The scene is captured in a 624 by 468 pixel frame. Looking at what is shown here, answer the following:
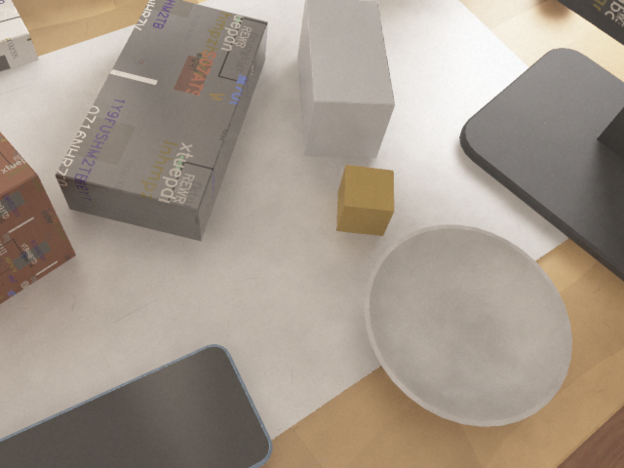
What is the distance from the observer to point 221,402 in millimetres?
340

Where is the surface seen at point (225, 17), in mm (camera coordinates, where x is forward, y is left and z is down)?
(447, 64, -161)

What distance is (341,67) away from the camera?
408mm

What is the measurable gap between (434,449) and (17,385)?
0.242 metres

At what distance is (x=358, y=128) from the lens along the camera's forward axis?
1.370ft

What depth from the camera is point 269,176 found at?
43.0 centimetres

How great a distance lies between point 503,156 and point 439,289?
0.127 meters

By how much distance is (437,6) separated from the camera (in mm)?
545

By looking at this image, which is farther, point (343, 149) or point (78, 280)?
point (343, 149)

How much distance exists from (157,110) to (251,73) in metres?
0.076

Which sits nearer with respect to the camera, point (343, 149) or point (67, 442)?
point (67, 442)

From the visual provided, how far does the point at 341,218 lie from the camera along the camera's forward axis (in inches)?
15.75

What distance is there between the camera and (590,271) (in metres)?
0.426

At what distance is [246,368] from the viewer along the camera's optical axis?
14.17 inches

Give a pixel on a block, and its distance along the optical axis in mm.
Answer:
[365,200], 390 mm

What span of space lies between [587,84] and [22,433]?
48.8 centimetres

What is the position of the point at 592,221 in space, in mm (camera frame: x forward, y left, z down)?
(433, -205, -9)

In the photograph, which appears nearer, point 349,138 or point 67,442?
point 67,442
